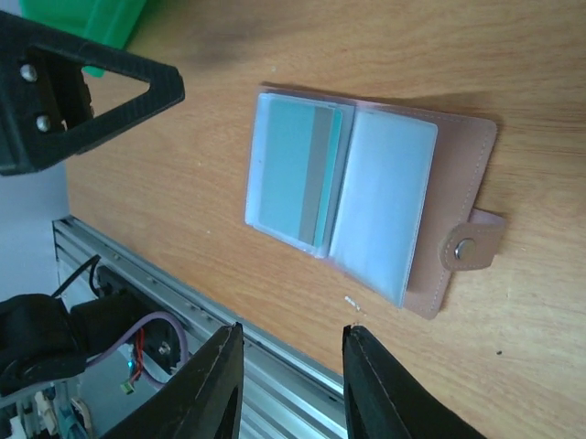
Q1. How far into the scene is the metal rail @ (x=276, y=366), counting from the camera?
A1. 30.0 cm from the camera.

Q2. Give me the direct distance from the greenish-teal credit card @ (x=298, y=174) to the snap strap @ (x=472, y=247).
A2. Straight line: 11.4 cm.

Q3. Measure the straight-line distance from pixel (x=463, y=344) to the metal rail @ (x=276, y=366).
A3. It's about 16.4 cm.

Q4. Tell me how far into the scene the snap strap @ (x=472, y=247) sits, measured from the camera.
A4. About 14.6 cm.

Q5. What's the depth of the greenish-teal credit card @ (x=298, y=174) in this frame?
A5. Roughly 22.7 cm.

